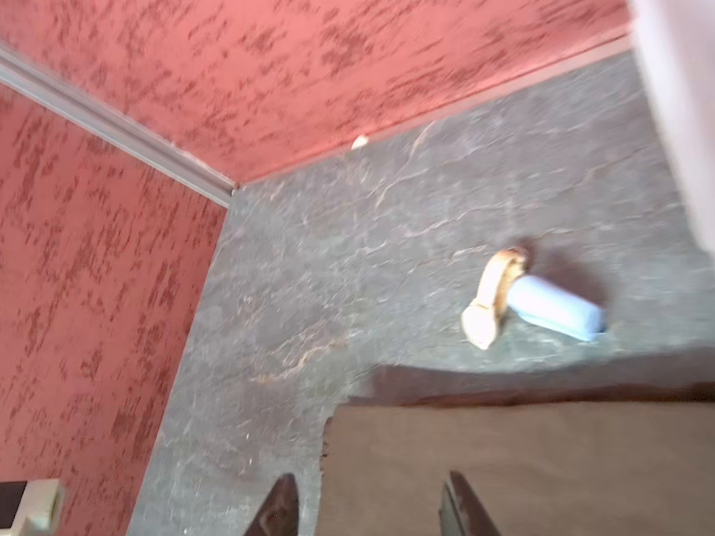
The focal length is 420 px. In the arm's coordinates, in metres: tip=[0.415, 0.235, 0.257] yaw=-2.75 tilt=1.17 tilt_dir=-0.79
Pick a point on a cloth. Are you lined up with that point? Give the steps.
Cloth: at (689, 521)
Where the gripper would land, going straight down: (614, 519)
Gap right in the picture ≈ 0.035 m
Gap up in the picture ≈ -0.002 m
Picture right, in the arm's axes = (cos(yaw), sin(yaw)) = (cos(-2.75), sin(-2.75)) = (-0.924, -0.382)
Picture up, in the arm's axes = (-sin(yaw), cos(yaw)) = (0.382, -0.924)
Move = gap right × picture right + gap up × picture up = 0.035 × (-0.924, -0.382) + (-0.002) × (0.382, -0.924) = (-0.033, -0.012) m
Goal = tip + move = (0.415, 0.235) + (-0.033, -0.012) = (0.382, 0.223) m
Distance to move = √((-0.033)² + (-0.012)²) = 0.035 m
Lined up (within 0.02 m)? 0.035 ≥ 0.02, so no
